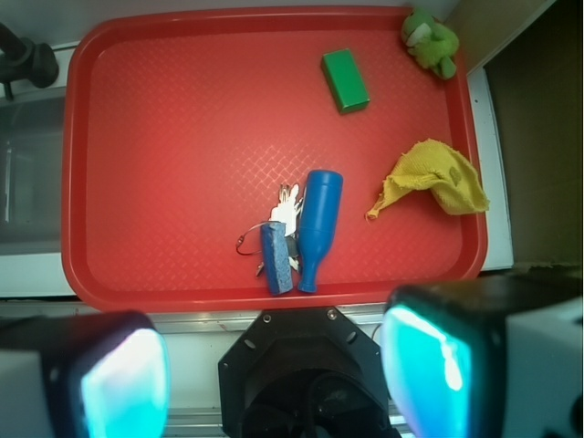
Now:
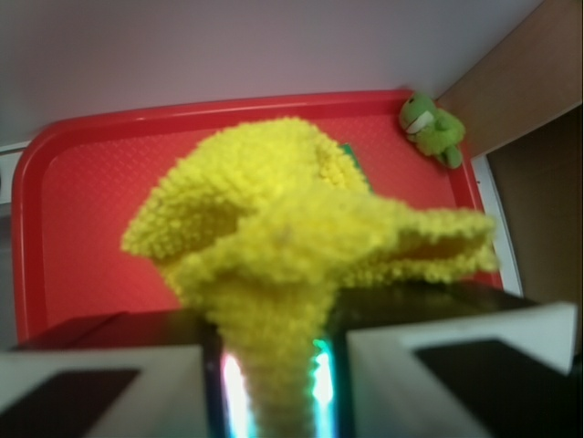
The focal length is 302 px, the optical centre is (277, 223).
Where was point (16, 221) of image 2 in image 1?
[70, 95]
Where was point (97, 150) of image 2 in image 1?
[136, 46]
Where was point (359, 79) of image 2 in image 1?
out of view
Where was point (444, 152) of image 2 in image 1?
[439, 63]
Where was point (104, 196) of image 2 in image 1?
[139, 83]
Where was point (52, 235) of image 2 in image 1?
[96, 112]
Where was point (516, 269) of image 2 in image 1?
[506, 185]
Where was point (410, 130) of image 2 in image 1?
[409, 42]
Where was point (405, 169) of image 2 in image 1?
[403, 79]
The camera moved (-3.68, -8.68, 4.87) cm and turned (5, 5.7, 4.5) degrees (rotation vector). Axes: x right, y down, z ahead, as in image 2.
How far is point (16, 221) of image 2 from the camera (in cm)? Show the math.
Match in image 1: (70, 95)
Lens distortion: too large to triangulate
Depth ~ 23.3 cm
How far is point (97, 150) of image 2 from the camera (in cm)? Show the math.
Match in image 1: (136, 46)
Lens distortion: too large to triangulate
Depth ~ 26.7 cm
